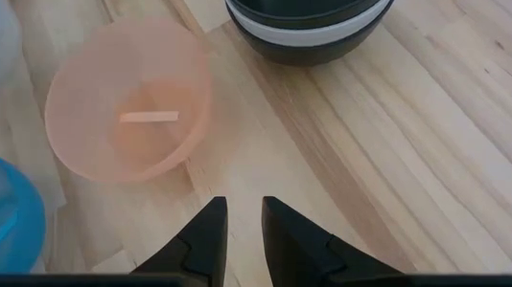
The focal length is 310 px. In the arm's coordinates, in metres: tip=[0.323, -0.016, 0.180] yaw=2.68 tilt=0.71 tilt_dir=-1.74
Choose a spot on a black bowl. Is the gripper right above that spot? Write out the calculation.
Black bowl: pixel (303, 56)
Spot straight below the gripper: (281, 239)
Gap right in the picture ≈ 0.031 m
Gap up in the picture ≈ 0.147 m
Picture right, in the arm's axes = (cos(yaw), sin(yaw)) = (cos(2.68), sin(2.68)) = (-0.895, 0.445)
Picture up, in the arm's axes = (-sin(yaw), cos(yaw)) = (-0.445, -0.895)
Move = gap right * picture right + gap up * picture up = 0.031 * (-0.895, 0.445) + 0.147 * (-0.445, -0.895) = (-0.093, -0.118) m
New position = tip + move = (0.323, -0.016) + (-0.093, -0.118) = (0.230, -0.134) m
Length of the move = sqrt((-0.093)^2 + (-0.118)^2) = 0.150 m
Lined up (within 0.02 m)? 0.150 >= 0.02, so no
